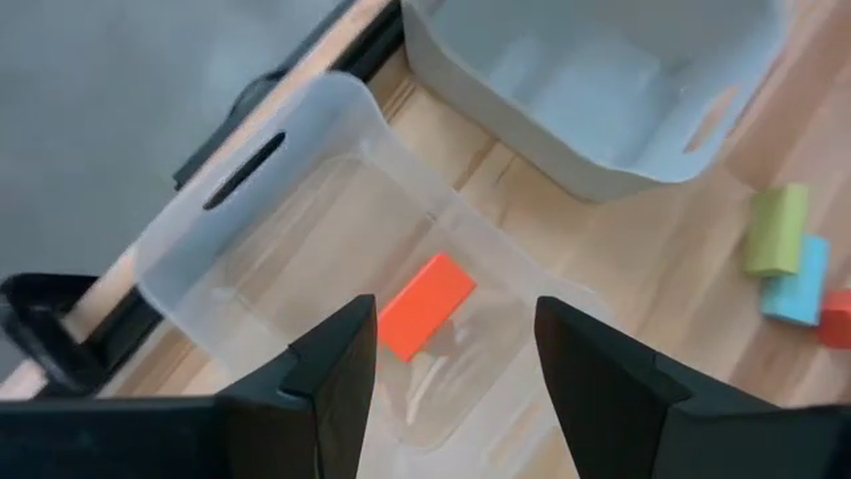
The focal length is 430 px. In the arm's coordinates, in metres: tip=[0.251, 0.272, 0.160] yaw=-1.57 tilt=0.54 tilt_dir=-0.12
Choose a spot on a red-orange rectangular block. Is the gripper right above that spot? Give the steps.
Red-orange rectangular block: at (412, 317)
Going straight down, the gripper lands at: (430, 321)
Error right in the image ≈ -0.010 m
Error up in the image ≈ 0.002 m
Image right, in the arm's axes = (cos(yaw), sin(yaw)) = (cos(-1.57), sin(-1.57)) = (0.001, -1.000)
Image up, in the arm's axes = (-sin(yaw), cos(yaw)) = (1.000, 0.001)
Move = error right × image right + error up × image up = -0.010 × (0.001, -1.000) + 0.002 × (1.000, 0.001) = (0.002, 0.010) m
Target = tip + move = (0.251, 0.272) + (0.002, 0.010) = (0.253, 0.282) m
Length of the move = √(0.002² + 0.010²) = 0.010 m
Lined up (within 0.02 m)? 0.010 < 0.02, so yes
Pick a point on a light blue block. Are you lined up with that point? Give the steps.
Light blue block: at (790, 292)
Going straight down, the gripper lands at: (430, 321)
Error right in the image ≈ 0.248 m
Error up in the image ≈ 0.019 m
Image right, in the arm's axes = (cos(yaw), sin(yaw)) = (cos(-1.57), sin(-1.57)) = (0.001, -1.000)
Image up, in the arm's axes = (-sin(yaw), cos(yaw)) = (1.000, 0.001)
Move = error right × image right + error up × image up = 0.248 × (0.001, -1.000) + 0.019 × (1.000, 0.001) = (0.019, -0.248) m
Target = tip + move = (0.251, 0.272) + (0.019, -0.248) = (0.270, 0.024) m
Length of the move = √(0.019² + (-0.248)²) = 0.249 m
Lined up (within 0.02 m)? 0.249 ≥ 0.02, so no
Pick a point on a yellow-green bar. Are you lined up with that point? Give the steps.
Yellow-green bar: at (778, 221)
Going straight down, the gripper lands at: (430, 321)
Error right in the image ≈ 0.235 m
Error up in the image ≈ 0.065 m
Image right, in the arm's axes = (cos(yaw), sin(yaw)) = (cos(-1.57), sin(-1.57)) = (0.001, -1.000)
Image up, in the arm's axes = (-sin(yaw), cos(yaw)) = (1.000, 0.001)
Move = error right × image right + error up × image up = 0.235 × (0.001, -1.000) + 0.065 × (1.000, 0.001) = (0.065, -0.235) m
Target = tip + move = (0.251, 0.272) + (0.065, -0.235) = (0.316, 0.037) m
Length of the move = √(0.065² + (-0.235)²) = 0.244 m
Lined up (within 0.02 m)? 0.244 ≥ 0.02, so no
